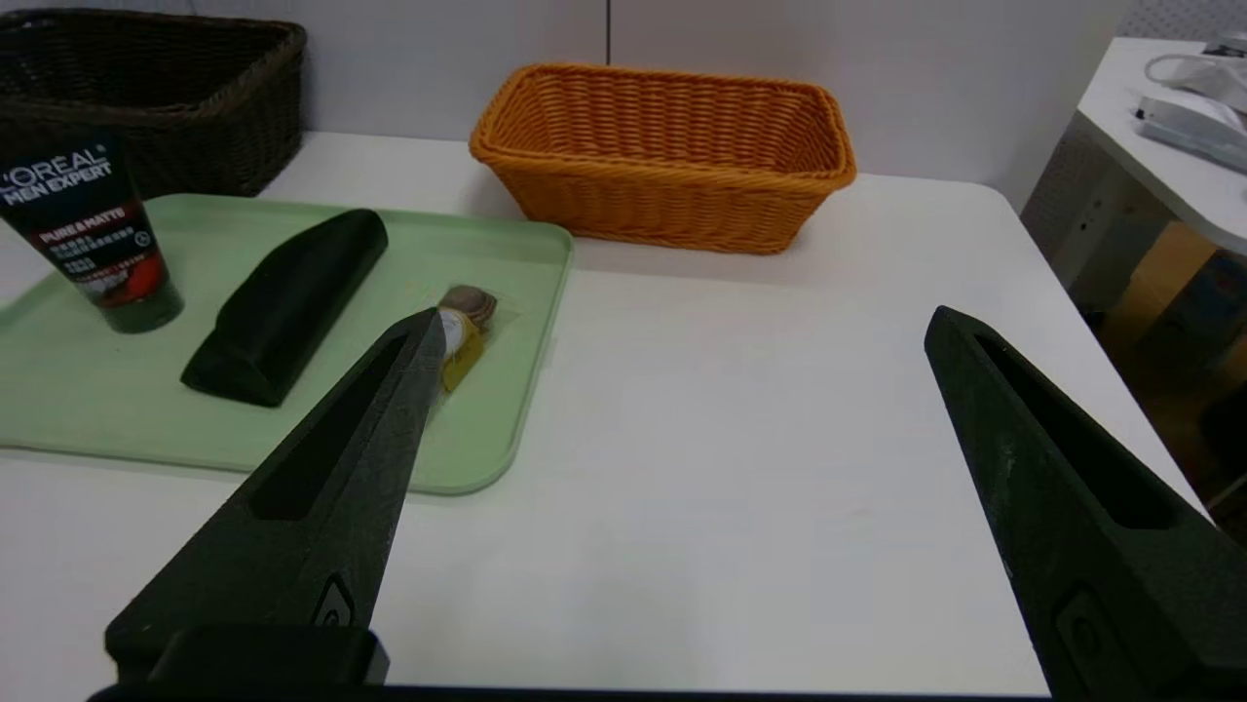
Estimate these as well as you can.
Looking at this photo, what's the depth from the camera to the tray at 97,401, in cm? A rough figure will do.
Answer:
Roughly 39 centimetres.
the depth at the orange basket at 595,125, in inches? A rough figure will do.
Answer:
It's 24 inches away.
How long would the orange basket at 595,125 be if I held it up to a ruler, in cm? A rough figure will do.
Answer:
29 centimetres.
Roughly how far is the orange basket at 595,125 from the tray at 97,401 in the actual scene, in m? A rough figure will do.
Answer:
The distance is about 0.45 metres.
